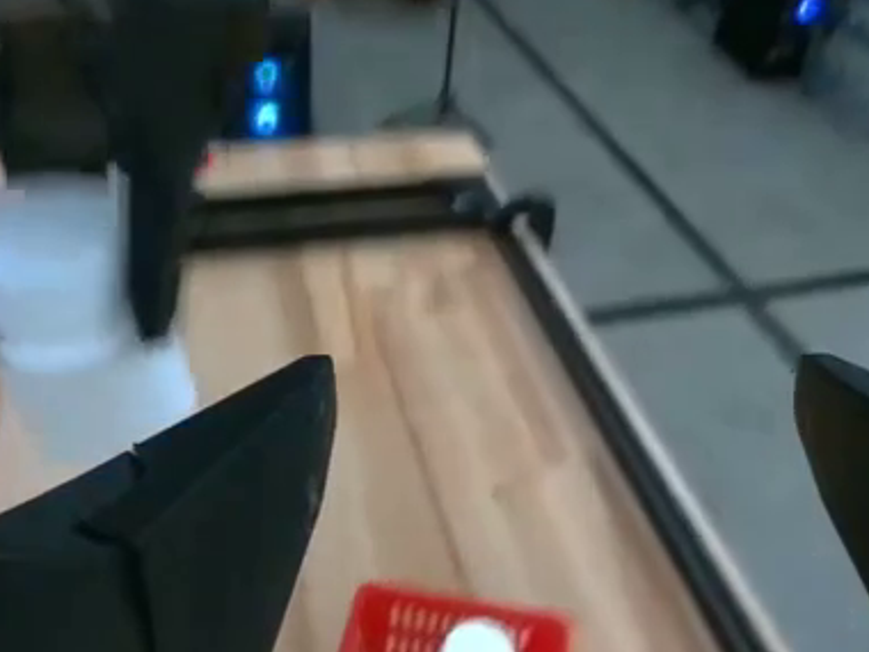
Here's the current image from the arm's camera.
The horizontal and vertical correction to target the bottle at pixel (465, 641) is 4 cm left and 24 cm down.
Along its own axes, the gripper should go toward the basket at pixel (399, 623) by 7 cm left and 26 cm down.
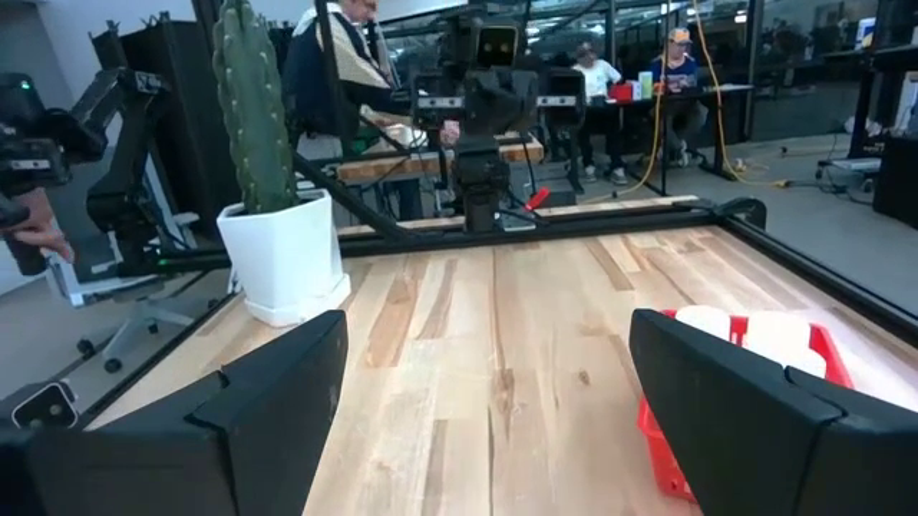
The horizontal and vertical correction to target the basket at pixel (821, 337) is 24 cm right and 11 cm down.
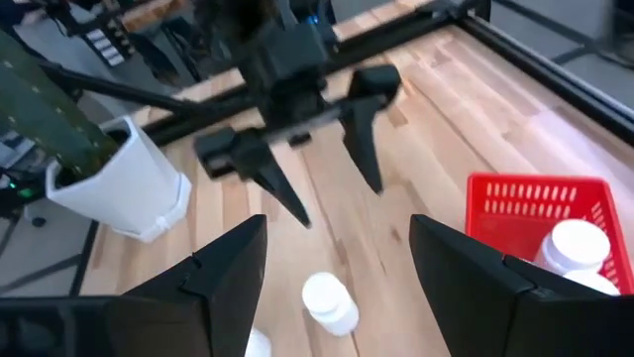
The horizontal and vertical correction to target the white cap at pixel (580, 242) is 19 cm right and 8 cm down.
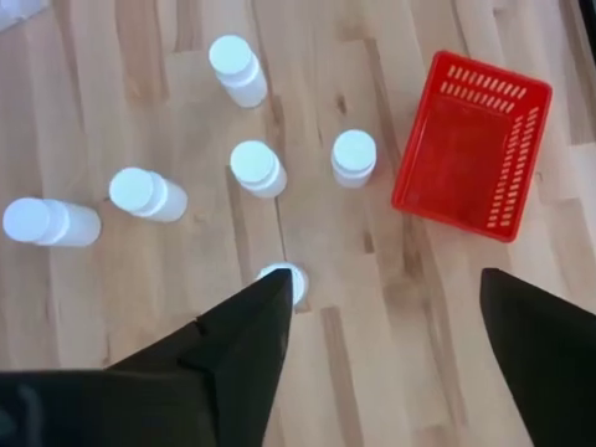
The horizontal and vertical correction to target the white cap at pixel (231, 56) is 12 cm left and 7 cm up.
